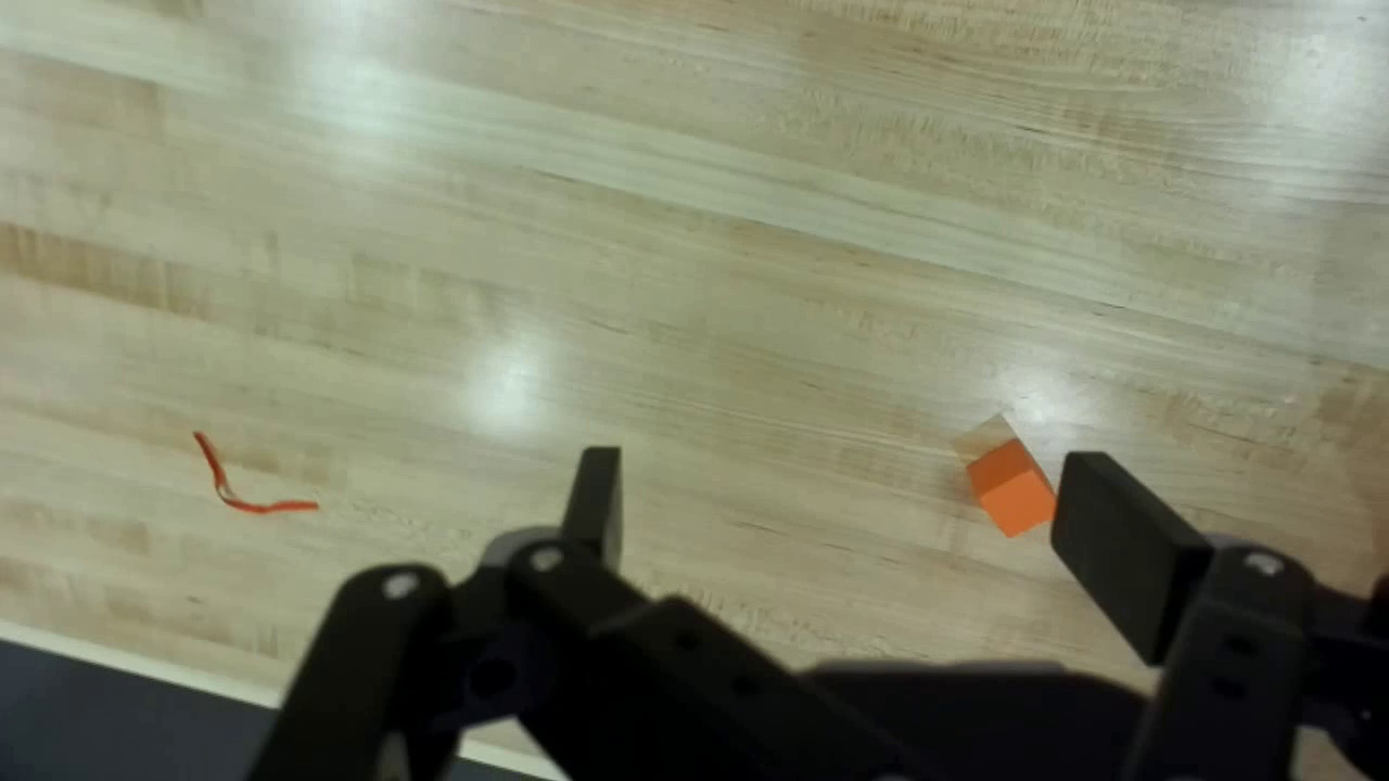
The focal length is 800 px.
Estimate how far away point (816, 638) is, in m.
0.408
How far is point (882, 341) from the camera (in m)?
0.336
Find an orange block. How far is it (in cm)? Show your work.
Location: (1015, 495)
Edge pixels: (990, 451), (1033, 525)
Span in the image = sqrt((1033 - 990)**2 + (525 - 451)**2) = 86 px
Physical span ~ 3.5 cm
Depth = focal length * physical span / span in the image = 800 * 3.5 / 86 = 32.6 cm
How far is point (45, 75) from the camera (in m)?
0.330
